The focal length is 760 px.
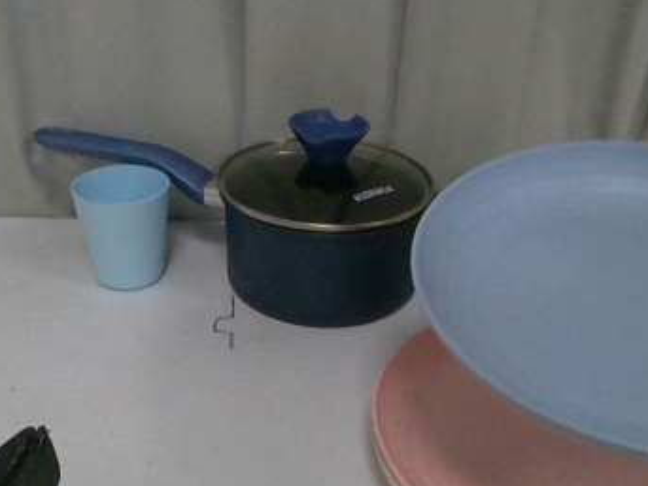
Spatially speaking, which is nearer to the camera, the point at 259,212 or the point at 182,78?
the point at 259,212

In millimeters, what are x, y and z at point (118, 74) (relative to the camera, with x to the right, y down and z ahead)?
(-169, -137, 614)

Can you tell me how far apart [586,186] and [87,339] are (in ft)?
1.168

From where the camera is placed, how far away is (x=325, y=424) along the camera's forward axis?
47.1 centimetres

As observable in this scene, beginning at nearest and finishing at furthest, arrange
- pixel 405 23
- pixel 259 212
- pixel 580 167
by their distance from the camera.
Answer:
pixel 580 167, pixel 259 212, pixel 405 23

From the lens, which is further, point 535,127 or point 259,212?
point 535,127

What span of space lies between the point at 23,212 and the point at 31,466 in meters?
0.656

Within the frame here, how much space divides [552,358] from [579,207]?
0.122 m

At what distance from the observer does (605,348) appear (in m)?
0.383

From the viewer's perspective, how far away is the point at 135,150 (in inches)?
24.61

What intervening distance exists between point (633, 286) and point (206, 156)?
1.242ft

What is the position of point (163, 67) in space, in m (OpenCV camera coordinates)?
(-0.132, -0.143, 0.615)

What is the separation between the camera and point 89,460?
0.435 metres

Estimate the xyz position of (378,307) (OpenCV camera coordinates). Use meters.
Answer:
(0.041, 0.049, 0.574)

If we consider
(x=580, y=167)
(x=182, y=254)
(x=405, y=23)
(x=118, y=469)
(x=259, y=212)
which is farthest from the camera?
(x=182, y=254)

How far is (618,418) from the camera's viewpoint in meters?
0.347

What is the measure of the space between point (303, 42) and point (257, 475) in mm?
346

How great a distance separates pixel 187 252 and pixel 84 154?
12.2cm

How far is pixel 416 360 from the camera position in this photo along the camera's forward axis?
494mm

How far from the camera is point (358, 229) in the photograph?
521 millimetres

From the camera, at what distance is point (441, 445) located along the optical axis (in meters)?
0.450

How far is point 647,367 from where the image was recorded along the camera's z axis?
372 millimetres

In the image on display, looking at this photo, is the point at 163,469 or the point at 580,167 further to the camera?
the point at 580,167
